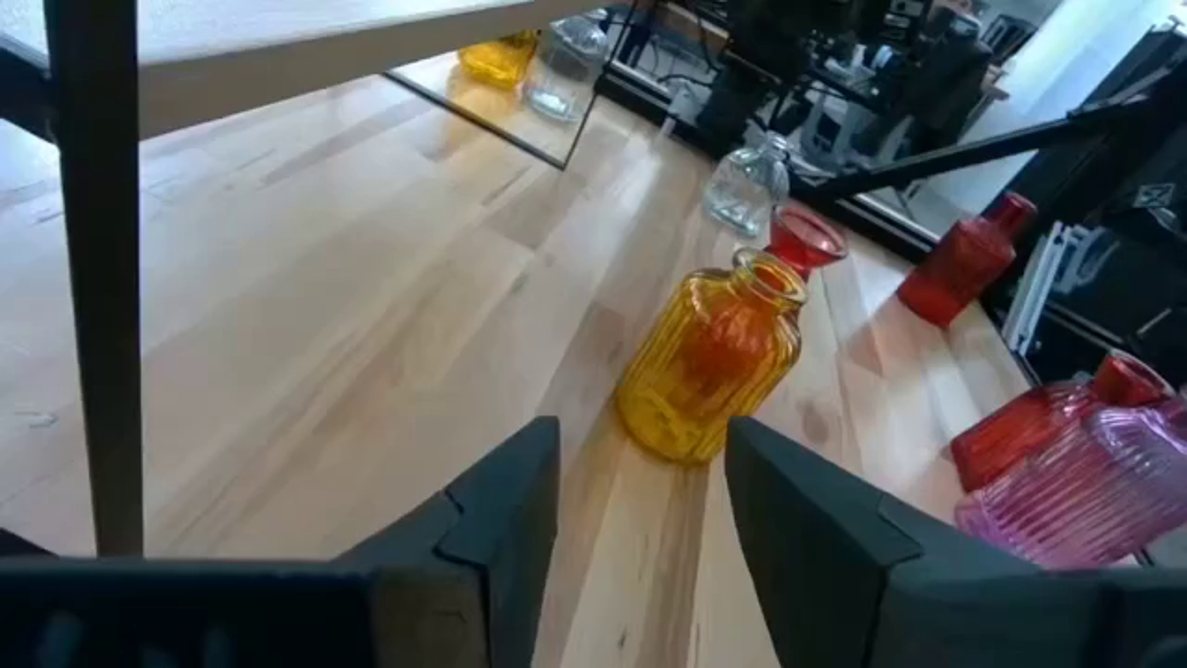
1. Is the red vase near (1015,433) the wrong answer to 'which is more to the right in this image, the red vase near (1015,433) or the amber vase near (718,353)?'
no
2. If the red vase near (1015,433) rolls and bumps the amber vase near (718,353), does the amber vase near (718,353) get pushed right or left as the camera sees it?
left
